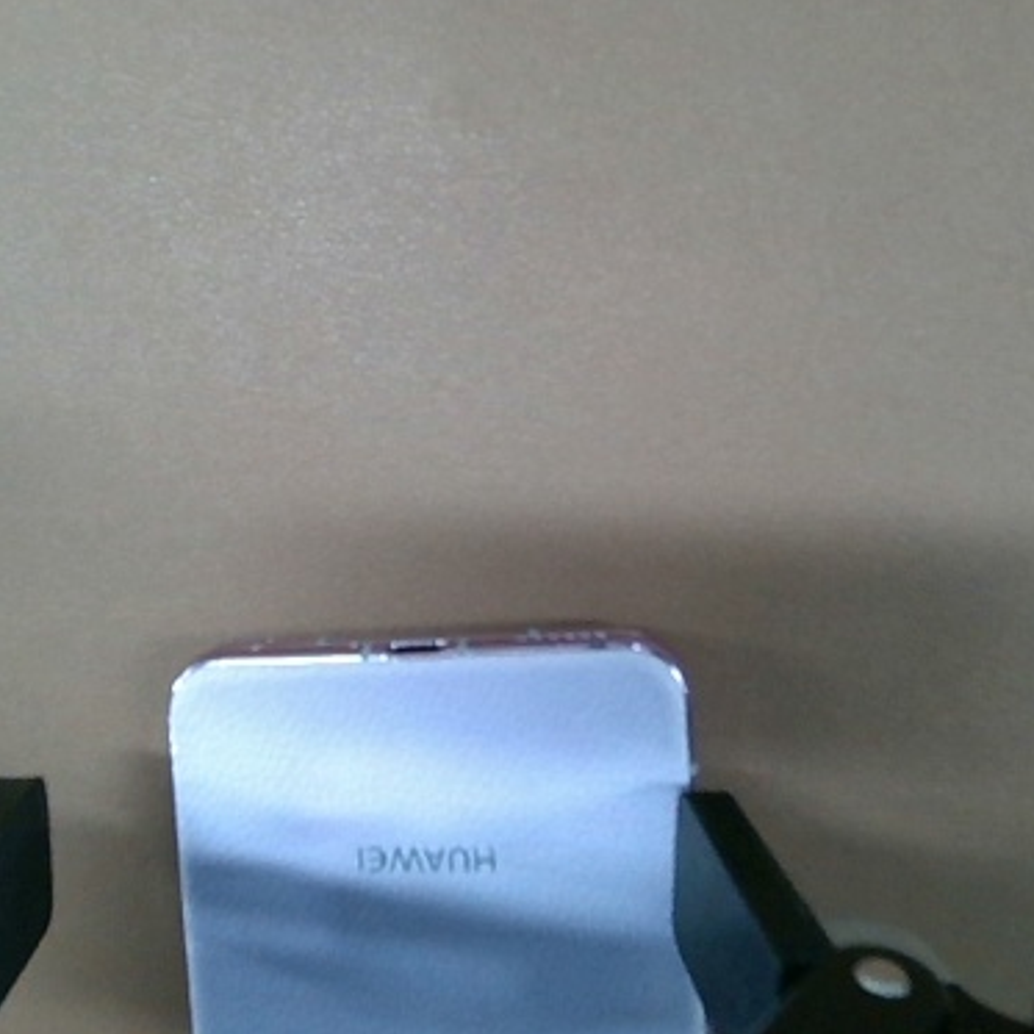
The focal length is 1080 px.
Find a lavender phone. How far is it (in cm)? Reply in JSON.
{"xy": [428, 824], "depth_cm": 15.0}
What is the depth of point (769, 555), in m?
0.158
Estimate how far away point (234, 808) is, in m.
0.154
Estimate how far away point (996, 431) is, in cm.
15.3
